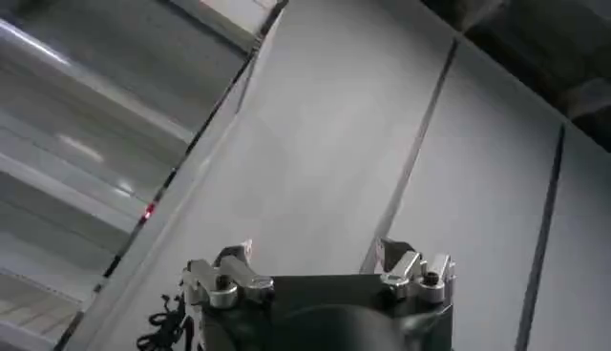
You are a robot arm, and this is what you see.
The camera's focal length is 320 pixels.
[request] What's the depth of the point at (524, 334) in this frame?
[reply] about 2.01 m
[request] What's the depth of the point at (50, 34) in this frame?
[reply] about 1.35 m
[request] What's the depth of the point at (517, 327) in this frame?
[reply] about 2.03 m
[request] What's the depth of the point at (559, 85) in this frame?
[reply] about 2.41 m
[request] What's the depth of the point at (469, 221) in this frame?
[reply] about 2.08 m
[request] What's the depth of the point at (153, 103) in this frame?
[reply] about 1.44 m
